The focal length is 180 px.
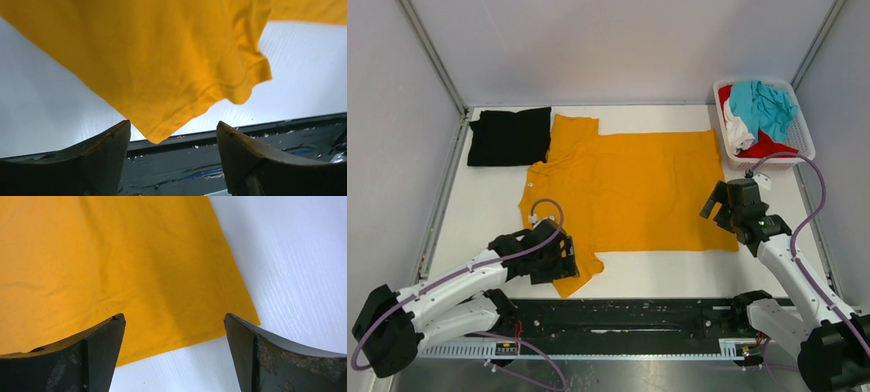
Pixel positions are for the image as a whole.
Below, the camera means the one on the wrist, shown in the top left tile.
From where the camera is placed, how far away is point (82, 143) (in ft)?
0.299

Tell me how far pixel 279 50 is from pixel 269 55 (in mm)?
13

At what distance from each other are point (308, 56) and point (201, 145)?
0.167 meters

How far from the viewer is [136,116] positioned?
17.6cm

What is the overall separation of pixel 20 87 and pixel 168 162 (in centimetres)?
17.0

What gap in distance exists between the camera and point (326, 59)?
213 mm

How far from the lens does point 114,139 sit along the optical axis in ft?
0.358

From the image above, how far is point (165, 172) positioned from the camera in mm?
237

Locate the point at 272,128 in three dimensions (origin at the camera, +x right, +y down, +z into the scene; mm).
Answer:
(147, 43, 262)

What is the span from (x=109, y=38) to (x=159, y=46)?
3.9 cm

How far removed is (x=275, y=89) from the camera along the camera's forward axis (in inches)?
8.55

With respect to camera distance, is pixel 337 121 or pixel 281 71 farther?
pixel 337 121

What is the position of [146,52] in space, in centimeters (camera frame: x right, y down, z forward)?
(-2.3, -3.9, 14.5)

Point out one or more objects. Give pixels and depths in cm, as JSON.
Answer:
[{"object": "orange-yellow t-shirt", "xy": [155, 61], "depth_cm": 15.1}]

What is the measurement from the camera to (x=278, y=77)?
20.7 cm

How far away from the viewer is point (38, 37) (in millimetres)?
118

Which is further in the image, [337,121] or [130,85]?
[337,121]

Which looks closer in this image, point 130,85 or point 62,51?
point 62,51
